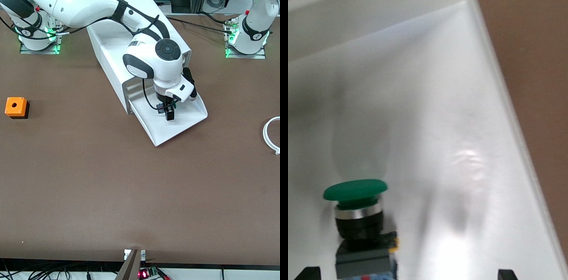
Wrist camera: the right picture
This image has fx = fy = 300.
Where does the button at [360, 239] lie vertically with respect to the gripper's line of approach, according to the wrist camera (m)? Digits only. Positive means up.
0.012

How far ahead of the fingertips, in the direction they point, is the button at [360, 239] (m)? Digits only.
0.022

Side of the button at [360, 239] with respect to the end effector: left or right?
left

